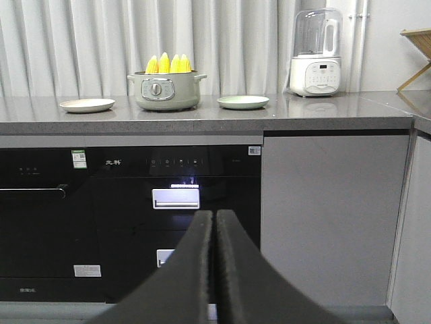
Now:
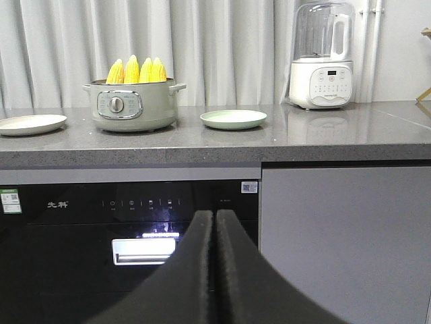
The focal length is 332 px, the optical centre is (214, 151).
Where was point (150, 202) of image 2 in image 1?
[181, 161]
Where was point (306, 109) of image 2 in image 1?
[303, 96]
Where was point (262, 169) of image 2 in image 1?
[264, 136]
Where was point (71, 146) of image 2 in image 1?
[124, 119]
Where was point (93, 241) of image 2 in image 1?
[138, 191]
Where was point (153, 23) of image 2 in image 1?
[178, 27]
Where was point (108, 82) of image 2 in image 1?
[147, 72]
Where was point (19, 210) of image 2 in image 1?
[85, 166]
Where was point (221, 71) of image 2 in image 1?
[234, 66]
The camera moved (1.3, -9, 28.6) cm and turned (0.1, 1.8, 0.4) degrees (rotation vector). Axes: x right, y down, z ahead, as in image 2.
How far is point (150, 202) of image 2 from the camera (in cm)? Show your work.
In image 1: (181, 161)
Lens distortion: small
Without the rotation = (181, 161) rotated by (-0.1, -1.8, -0.4) degrees = (171, 162)
Shift in y = 162 - 202 = -40 px
Pixels from centre = 162 - 151 = 11 px
Depth = (focal length * move down - pixels from centre * move ahead) / shift = (332 * (-9) - 11 * 28.6) / (-40) = (-2988 - 314.6) / (-40) = -3302.6 / (-40) = 82.6 cm
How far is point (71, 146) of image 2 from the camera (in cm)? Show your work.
In image 1: (124, 119)
Lens distortion: small
Without the rotation = (124, 119) rotated by (-0.1, -1.8, -0.4) degrees = (112, 120)
Shift in x = 112 - 71 = 41 px
Pixels from centre = 112 - 214 = -102 px
Depth = (focal length * move right - pixels from centre * move ahead) / shift = (332 * 1.3 - (-102) * 28.6) / 41 = (431.6 - (-2917.2)) / 41 = 3348.8 / 41 = 81.7 cm
